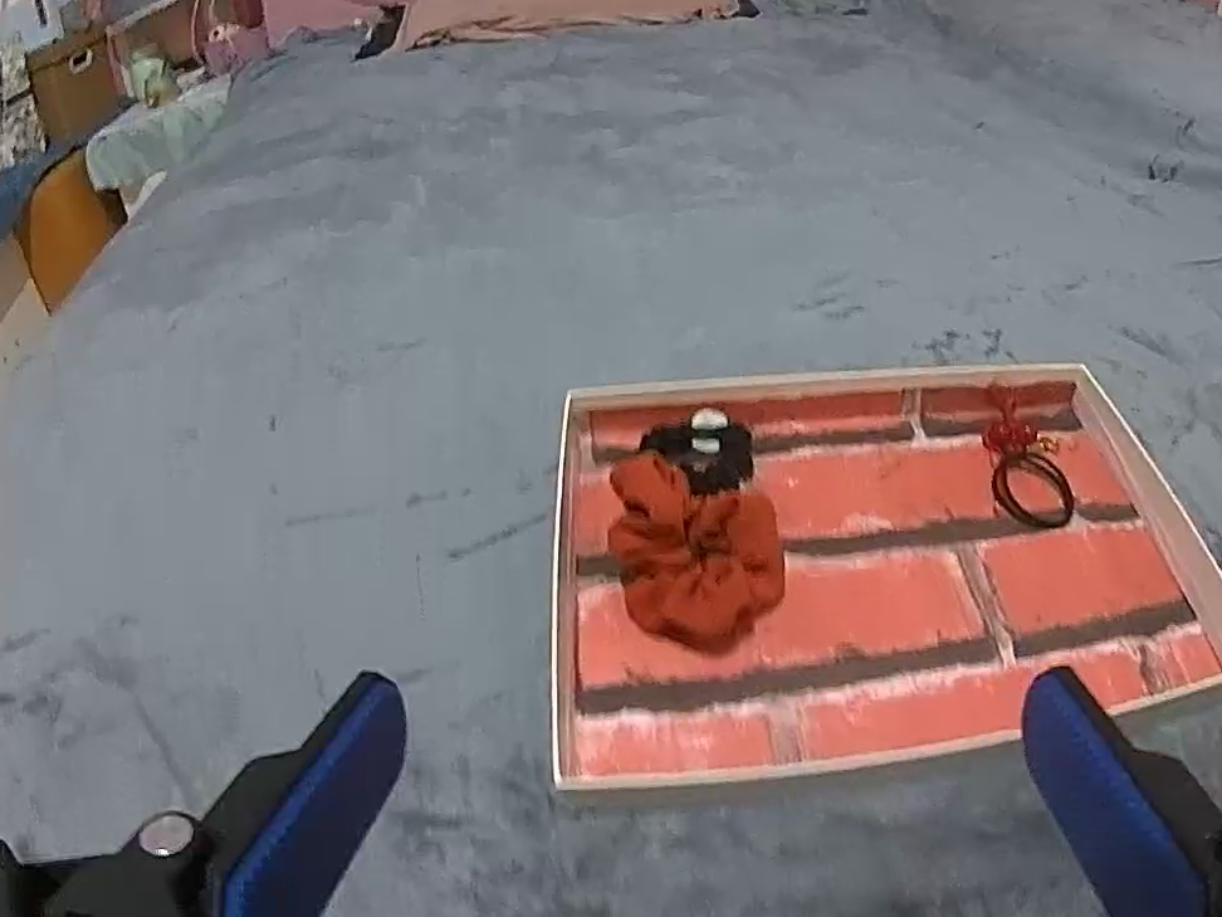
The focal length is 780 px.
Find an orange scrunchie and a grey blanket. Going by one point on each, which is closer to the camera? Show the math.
Orange scrunchie: at (704, 562), depth ≈ 35.9 cm
Grey blanket: at (264, 471), depth ≈ 43.8 cm
Depths: 35.9 < 43.8
Closer to the camera: orange scrunchie
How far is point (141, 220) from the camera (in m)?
0.773
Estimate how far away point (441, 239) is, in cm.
65.4
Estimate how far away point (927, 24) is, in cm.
121.5
